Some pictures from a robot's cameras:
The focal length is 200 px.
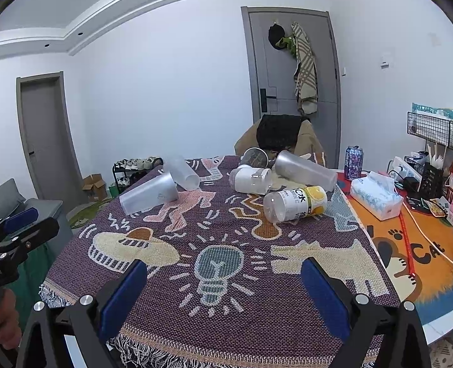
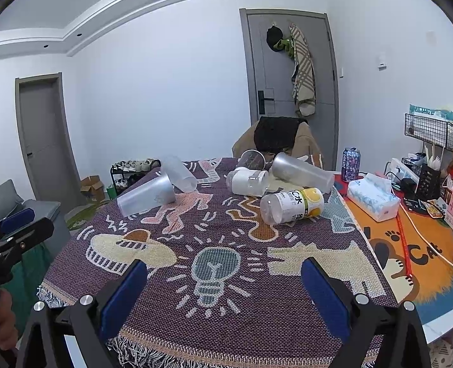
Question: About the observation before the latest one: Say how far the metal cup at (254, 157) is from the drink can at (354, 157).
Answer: It comes to 33.6 cm.

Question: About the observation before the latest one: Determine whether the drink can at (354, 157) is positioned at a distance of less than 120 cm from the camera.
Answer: yes

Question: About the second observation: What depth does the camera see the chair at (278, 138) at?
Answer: Roughly 112.9 cm from the viewpoint.

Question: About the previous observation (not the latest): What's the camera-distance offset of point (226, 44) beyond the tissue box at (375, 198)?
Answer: The gap is 121.5 cm.

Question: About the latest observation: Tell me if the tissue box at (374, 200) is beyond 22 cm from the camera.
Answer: yes

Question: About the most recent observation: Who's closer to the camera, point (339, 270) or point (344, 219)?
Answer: Point (339, 270) is the nearer one.

